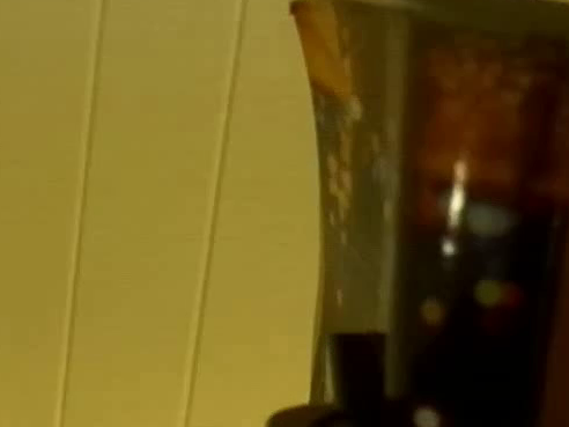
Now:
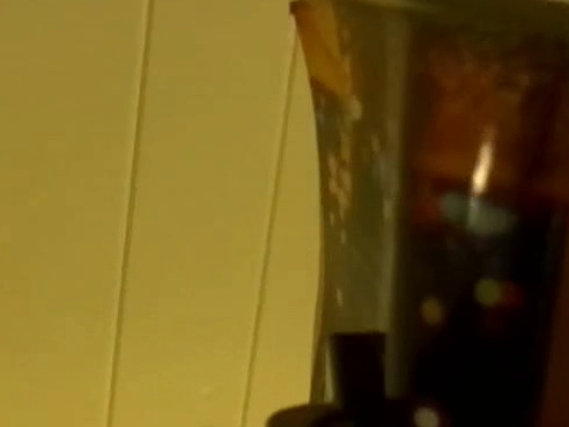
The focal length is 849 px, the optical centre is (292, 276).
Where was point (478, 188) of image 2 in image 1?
moved
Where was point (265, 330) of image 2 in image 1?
out of view
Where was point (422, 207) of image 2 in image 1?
on the gripper
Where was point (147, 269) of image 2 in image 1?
hidden
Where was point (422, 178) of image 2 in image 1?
on the gripper
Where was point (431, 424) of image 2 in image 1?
on the gripper
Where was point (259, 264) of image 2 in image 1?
out of view
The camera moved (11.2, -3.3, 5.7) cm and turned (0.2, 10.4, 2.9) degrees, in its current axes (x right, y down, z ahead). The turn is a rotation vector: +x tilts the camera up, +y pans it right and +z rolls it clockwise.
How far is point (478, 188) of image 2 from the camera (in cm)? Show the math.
Match in image 1: it moved, so can't triangulate
Estimated depth ≈ 11.5 cm
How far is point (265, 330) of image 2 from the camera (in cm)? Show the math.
Match in image 1: out of view, so can't triangulate
Estimated depth ≈ 51.2 cm
